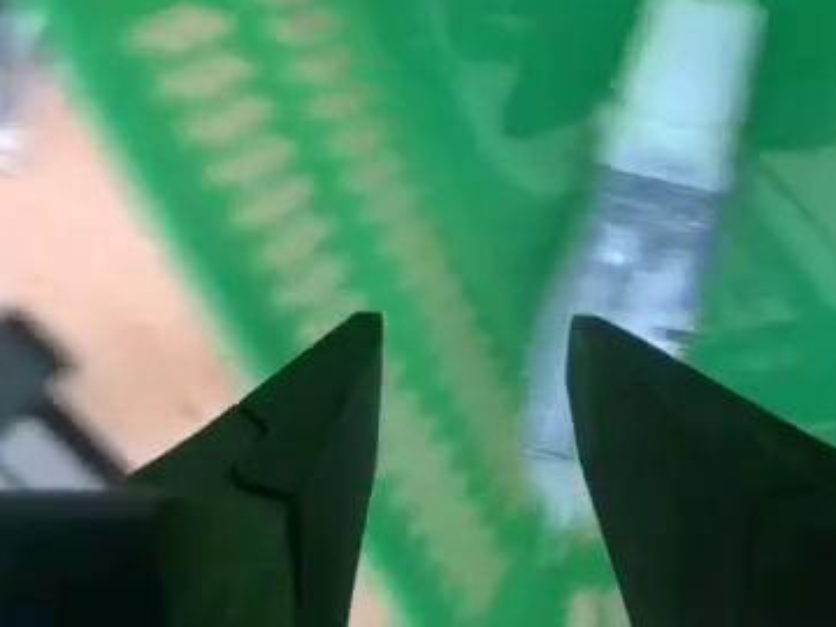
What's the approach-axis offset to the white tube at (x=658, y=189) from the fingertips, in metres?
approx. 0.014 m
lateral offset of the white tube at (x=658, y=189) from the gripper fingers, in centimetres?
2.6 cm to the right
